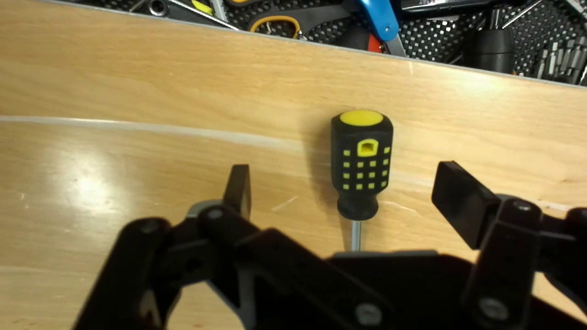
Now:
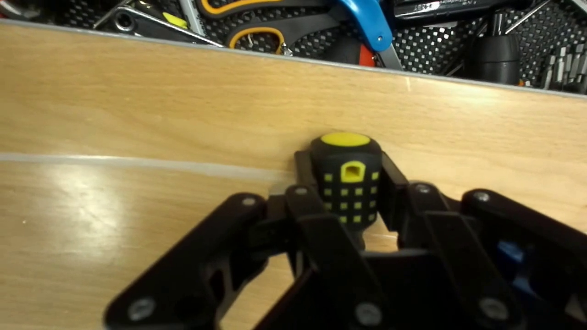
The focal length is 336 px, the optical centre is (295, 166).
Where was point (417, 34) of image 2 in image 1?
[421, 26]
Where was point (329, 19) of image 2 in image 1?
[341, 9]
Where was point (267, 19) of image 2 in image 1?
[285, 8]
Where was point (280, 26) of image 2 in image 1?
[296, 15]
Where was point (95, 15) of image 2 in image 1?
[129, 1]
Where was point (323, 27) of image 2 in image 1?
[336, 17]
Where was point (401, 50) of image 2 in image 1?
[406, 41]
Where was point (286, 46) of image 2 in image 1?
[302, 34]
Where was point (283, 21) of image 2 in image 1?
[299, 11]
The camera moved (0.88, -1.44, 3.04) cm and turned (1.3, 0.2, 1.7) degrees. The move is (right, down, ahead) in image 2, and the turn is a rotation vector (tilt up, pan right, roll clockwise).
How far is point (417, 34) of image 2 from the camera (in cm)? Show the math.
In image 1: (421, 26)
Lens distortion: small
With the camera's turn undone = (421, 26) rotated by (-1.3, -0.2, -1.7) degrees = (414, 31)
Parallax in x = 414 - 417 = -3 px, too small to triangulate
Estimated depth ~ 29.6 cm
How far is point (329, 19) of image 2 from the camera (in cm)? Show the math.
In image 1: (341, 9)
Lens distortion: small
With the camera's turn undone = (341, 9) rotated by (-1.3, -0.2, -1.7) degrees = (335, 17)
Parallax in x = 335 - 329 = 6 px, too small to triangulate
Estimated depth ~ 28.5 cm
